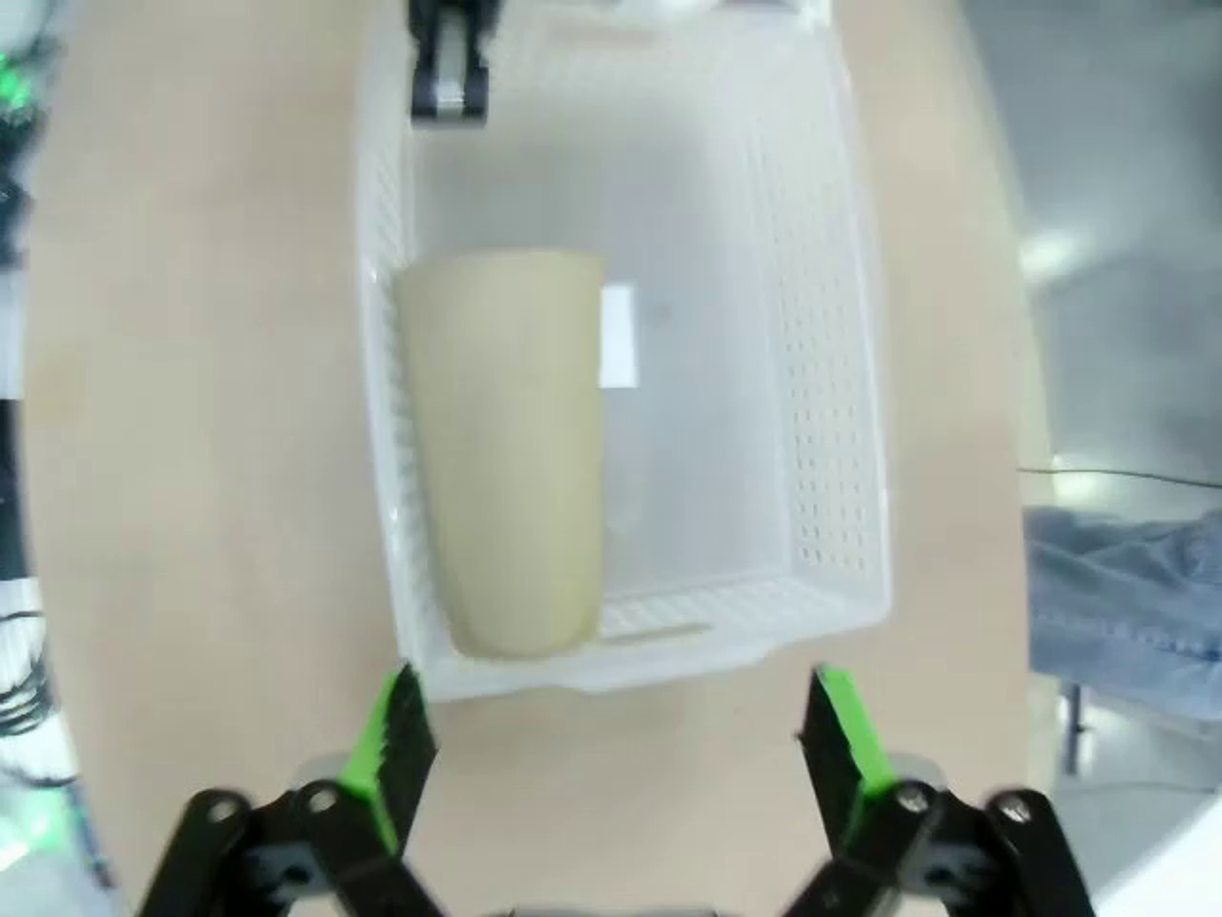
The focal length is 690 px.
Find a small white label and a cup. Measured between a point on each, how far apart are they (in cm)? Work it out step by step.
Small white label: at (621, 335), depth ≈ 34.3 cm
Cup: at (506, 446), depth ≈ 24.8 cm
Gap across the image ≈ 7.4 cm
Depth gap = 34.3 − 24.8 = 9.5 cm
Distance = √(gap across the image² + depth gap²) = √(7.4² + 9.5²) = 12.0 cm
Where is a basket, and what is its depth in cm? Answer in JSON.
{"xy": [839, 344], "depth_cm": 30.9}
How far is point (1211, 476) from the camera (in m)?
1.67
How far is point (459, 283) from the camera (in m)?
0.23
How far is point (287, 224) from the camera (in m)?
0.30
